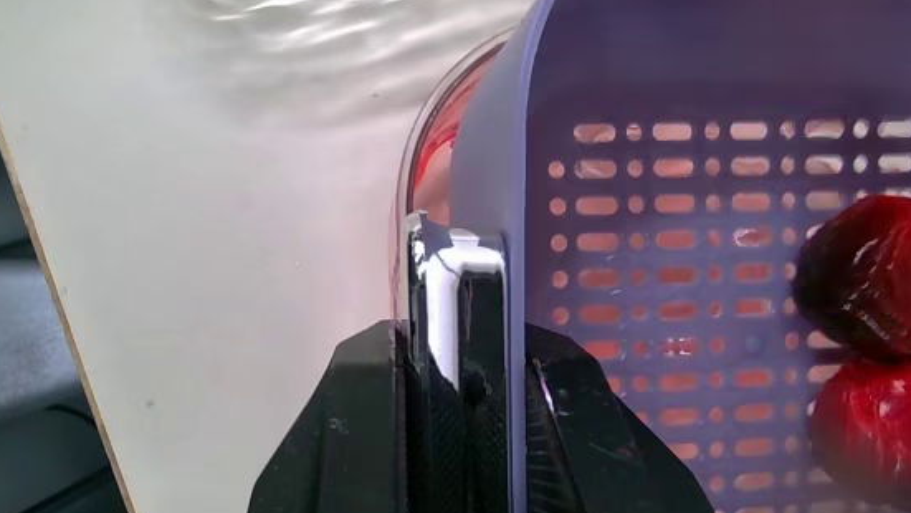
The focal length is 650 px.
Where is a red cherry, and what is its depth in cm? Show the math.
Pixel: (857, 270)
Edge pixels: (855, 204), (855, 349)
Apparent size = 349 - 204 = 145 px
Physical size: about 3.5 cm
Distance from the camera = focal length * physical size / apparent size = 650 * 3.5 / 145 = 15.7 cm
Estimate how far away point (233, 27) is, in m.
0.201
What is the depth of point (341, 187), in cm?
20.4
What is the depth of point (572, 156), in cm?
15.2
